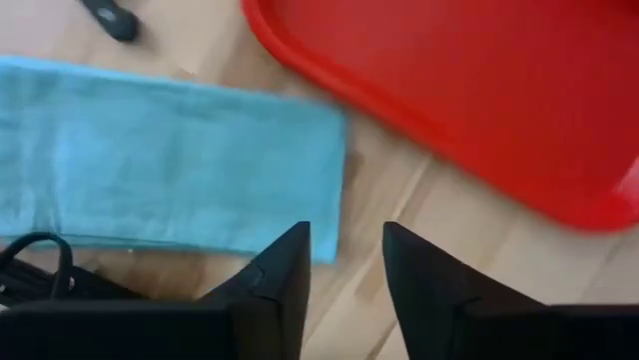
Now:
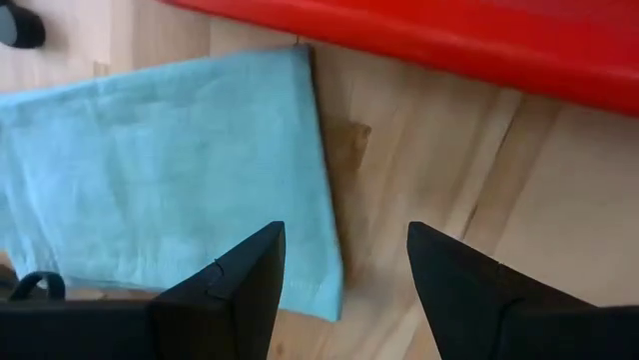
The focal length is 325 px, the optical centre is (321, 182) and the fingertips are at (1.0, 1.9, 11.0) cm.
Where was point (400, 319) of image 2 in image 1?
[358, 268]
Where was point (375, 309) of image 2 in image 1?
[346, 262]
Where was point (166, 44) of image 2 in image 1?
[251, 78]
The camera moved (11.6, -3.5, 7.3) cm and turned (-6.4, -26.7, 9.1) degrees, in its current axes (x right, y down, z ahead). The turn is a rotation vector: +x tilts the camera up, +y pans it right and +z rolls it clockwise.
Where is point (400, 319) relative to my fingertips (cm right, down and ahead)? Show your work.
Same point in image 1: (358, 268)
Lens distortion: small
Without the rotation = (358, 268) rotated by (6.4, 26.7, -9.1) degrees = (544, 221)
Shift in x = 544 - 400 = 144 px
Pixels from centre = 544 - 321 = 223 px
Depth = (focal length * move right - pixels from centre * move ahead) / shift = (325 * 11.6 - 223 * 7.3) / 144 = (3770 - 1627.9) / 144 = 2142.1 / 144 = 14.9 cm
Right of the camera = (x - centre x) * depth / focal length = (400 - 321) * 14.9 / 325 = 3.6 cm
Down from the camera = (y - centre y) * depth / focal length = (319 - 182) * 14.9 / 325 = 6.3 cm
Offset = (right, down, depth) - fingertips = (3.6, 6.3, 14.9) - (1.0, 1.9, 11.0) = (2.6, 4.4, 3.9) cm
Between the fingers? no
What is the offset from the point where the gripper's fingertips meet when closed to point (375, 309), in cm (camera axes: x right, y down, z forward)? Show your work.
Same point in image 1: (346, 262)
Lens distortion: small
Without the rotation = (346, 262) rotated by (6.4, 26.7, -9.1) degrees = (526, 215)
Shift in x = 526 - 375 = 151 px
Pixels from centre = 526 - 321 = 205 px
Depth = (focal length * move right - pixels from centre * move ahead) / shift = (325 * 11.6 - 205 * 7.3) / 151 = (3770 - 1496.5) / 151 = 2273.5 / 151 = 15.1 cm
Right of the camera = (x - centre x) * depth / focal length = (375 - 321) * 15.1 / 325 = 2.5 cm
Down from the camera = (y - centre y) * depth / focal length = (309 - 182) * 15.1 / 325 = 5.9 cm
Offset = (right, down, depth) - fingertips = (2.5, 5.9, 15.1) - (1.0, 1.9, 11.0) = (1.5, 4.0, 4.1) cm
Between the fingers? no
